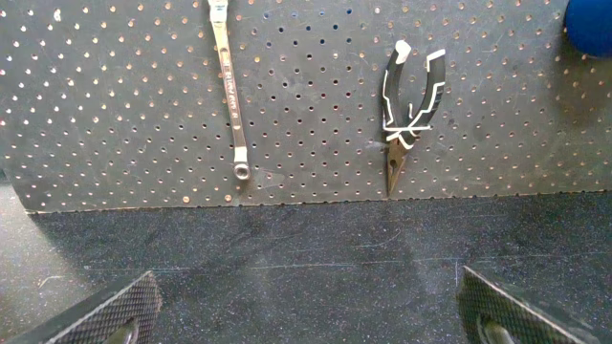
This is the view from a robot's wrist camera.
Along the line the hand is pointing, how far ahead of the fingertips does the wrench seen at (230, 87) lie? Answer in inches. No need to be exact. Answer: 9 inches.
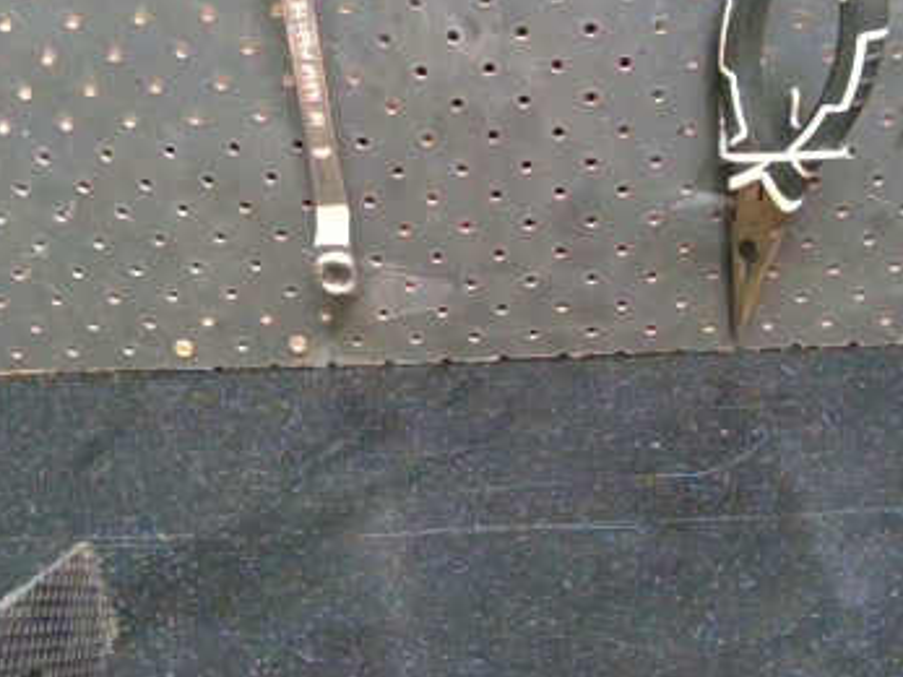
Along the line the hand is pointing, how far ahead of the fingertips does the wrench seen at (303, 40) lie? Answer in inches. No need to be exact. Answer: 9 inches.
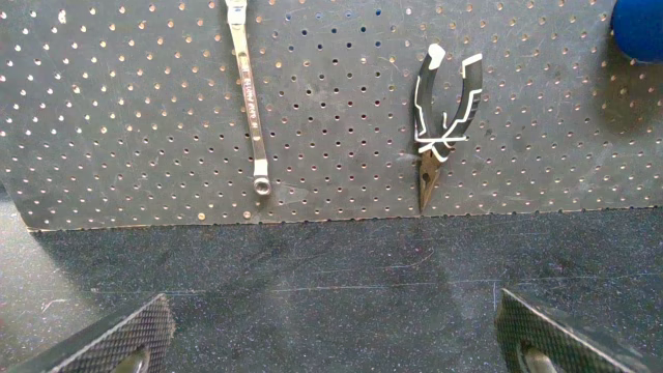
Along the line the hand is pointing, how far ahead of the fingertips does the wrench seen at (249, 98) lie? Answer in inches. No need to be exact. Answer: 9 inches.
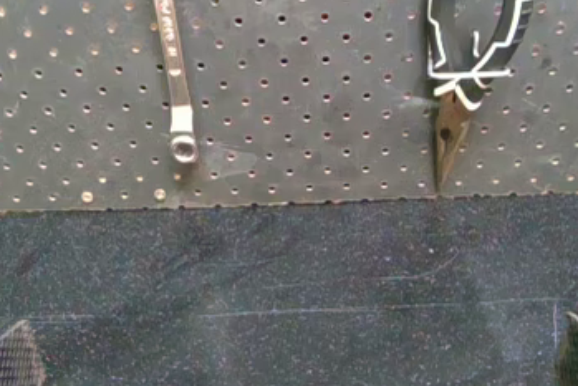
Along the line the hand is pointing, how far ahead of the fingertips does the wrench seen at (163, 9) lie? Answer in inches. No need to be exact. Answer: 9 inches.
